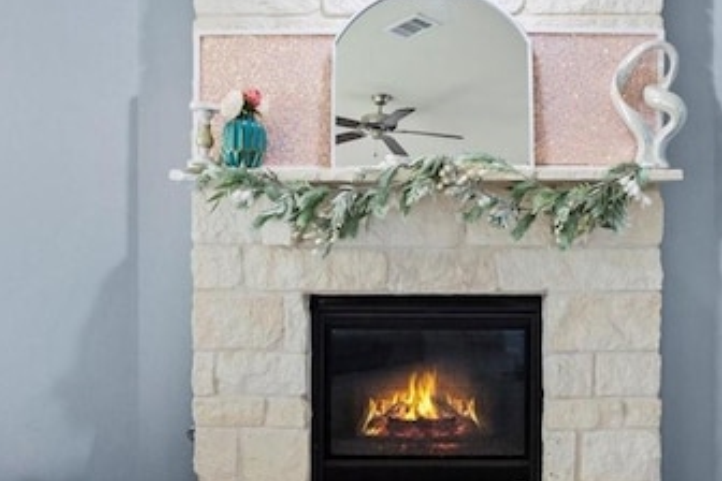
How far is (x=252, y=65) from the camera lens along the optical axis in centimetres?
239

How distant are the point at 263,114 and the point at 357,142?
342 millimetres

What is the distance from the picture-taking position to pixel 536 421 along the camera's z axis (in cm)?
240

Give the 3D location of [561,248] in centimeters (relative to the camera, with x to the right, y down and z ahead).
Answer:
(67, 2, 225)

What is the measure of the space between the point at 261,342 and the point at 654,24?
1.70 metres

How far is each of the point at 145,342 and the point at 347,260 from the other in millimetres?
818

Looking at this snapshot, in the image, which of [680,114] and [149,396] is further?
[149,396]

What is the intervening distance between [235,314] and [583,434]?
1244 millimetres

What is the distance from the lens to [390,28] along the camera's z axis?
7.60 feet

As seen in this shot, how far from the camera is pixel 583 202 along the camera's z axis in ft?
6.96

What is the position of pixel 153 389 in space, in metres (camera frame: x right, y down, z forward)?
(-0.73, 0.54, 2.63)

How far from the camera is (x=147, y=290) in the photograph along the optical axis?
262 centimetres

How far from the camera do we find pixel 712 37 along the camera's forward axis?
2358 mm

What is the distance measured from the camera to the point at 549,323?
2335 millimetres

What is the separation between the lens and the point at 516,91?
2.27 m

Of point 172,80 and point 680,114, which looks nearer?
point 680,114

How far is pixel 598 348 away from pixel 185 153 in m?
1.59

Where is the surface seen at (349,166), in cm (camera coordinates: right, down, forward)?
(-3, -24, 229)

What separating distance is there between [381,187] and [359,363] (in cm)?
70

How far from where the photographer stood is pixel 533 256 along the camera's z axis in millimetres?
2329
